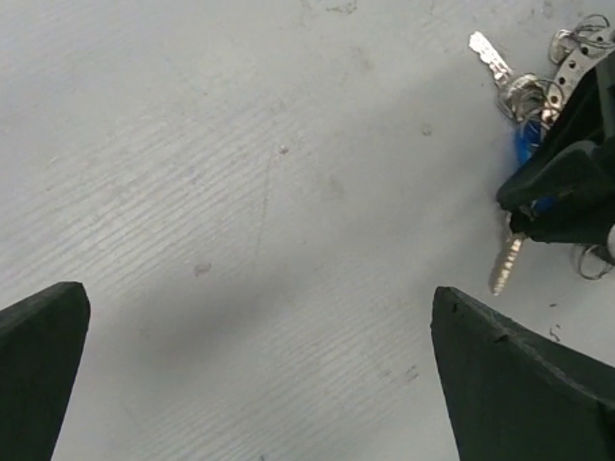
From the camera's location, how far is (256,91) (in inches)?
11.57

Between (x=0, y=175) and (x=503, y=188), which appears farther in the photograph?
(x=503, y=188)

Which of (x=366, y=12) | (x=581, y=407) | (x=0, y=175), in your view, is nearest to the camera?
(x=581, y=407)

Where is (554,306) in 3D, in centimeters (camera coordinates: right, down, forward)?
(13.3, 4.1, 32.2)

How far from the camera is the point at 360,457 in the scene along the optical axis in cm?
29.8

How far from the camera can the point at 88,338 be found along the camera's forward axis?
0.273m

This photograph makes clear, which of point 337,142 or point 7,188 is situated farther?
point 337,142

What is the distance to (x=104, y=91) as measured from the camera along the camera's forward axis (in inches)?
10.98

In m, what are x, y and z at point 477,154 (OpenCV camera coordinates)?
(0.090, -0.040, 0.316)

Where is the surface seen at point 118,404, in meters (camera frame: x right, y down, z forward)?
(-0.091, 0.083, 0.275)

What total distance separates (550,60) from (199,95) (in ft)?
0.634

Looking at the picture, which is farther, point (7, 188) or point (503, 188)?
point (503, 188)

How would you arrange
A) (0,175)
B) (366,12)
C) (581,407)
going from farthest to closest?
1. (366,12)
2. (0,175)
3. (581,407)

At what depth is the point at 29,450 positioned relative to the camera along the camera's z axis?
0.371 feet

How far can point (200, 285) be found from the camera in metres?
0.285

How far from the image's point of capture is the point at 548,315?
1.054 feet

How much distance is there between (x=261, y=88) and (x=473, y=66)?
0.116 meters

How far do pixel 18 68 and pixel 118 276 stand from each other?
11.0cm

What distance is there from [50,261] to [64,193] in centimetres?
3.3

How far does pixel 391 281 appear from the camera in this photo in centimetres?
30.4

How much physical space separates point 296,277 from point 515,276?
119mm

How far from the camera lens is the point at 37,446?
0.383 feet

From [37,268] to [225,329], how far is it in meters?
0.094
